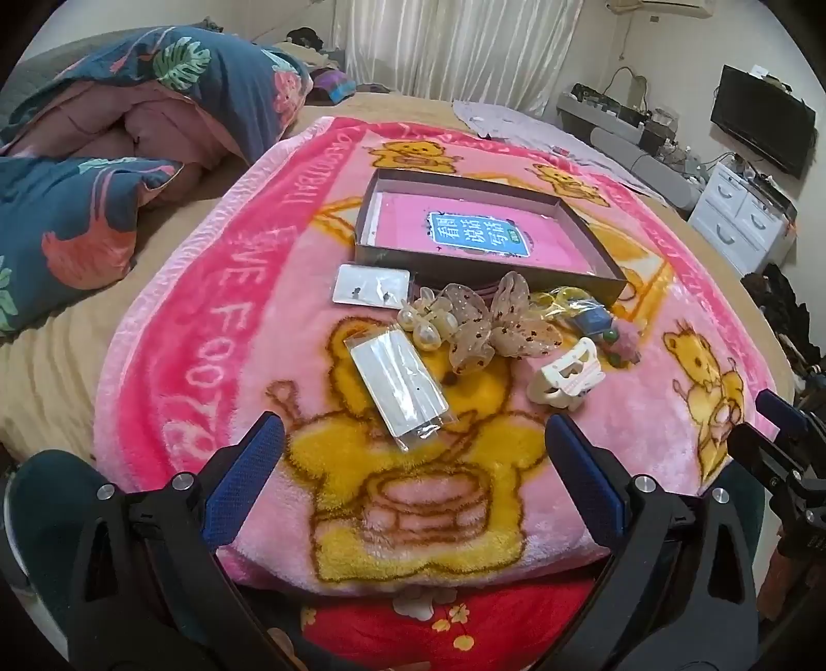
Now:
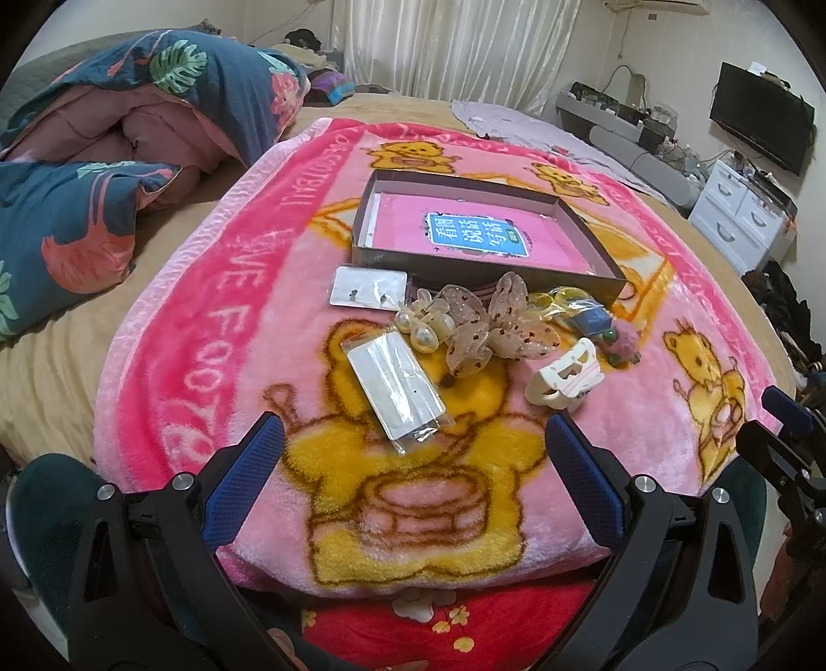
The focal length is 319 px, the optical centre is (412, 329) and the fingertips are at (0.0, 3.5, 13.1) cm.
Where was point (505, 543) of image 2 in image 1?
[507, 541]
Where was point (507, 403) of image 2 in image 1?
[509, 401]
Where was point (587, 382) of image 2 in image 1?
[588, 381]
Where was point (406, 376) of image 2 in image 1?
[409, 373]
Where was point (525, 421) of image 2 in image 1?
[527, 420]
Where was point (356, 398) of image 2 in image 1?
[359, 395]
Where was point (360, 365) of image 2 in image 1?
[363, 362]
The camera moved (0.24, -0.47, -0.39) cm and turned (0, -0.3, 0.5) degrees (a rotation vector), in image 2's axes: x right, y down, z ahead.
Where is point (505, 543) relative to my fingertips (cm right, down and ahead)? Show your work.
Match in image 1: (507, 541)
Lens distortion: too large to triangulate
Depth: about 17.7 cm
Right of the camera: about 6.5 cm
Down from the camera: about 14.8 cm
Offset = (right, down, depth) - fingertips = (6.5, 14.8, 17.7) - (0.0, 3.5, 13.1) = (6.5, 11.3, 4.6) cm
Would closing now pinch that exact spot? no
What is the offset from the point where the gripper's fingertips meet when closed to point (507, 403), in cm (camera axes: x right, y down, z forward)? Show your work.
Match in image 1: (509, 401)
Lens distortion: small
Without the rotation = (509, 401) rotated by (0, 0.3, -0.5) degrees = (511, 400)
Disparity in x = 511 - 507 = 4 px, too small to triangulate
Depth: about 21.8 cm
Right of the camera: about 6.9 cm
Down from the camera: about 5.3 cm
Offset = (right, down, depth) - fingertips = (6.9, 5.3, 21.8) - (0.0, 3.5, 13.1) = (6.9, 1.8, 8.7) cm
Would closing now pinch that exact spot? no
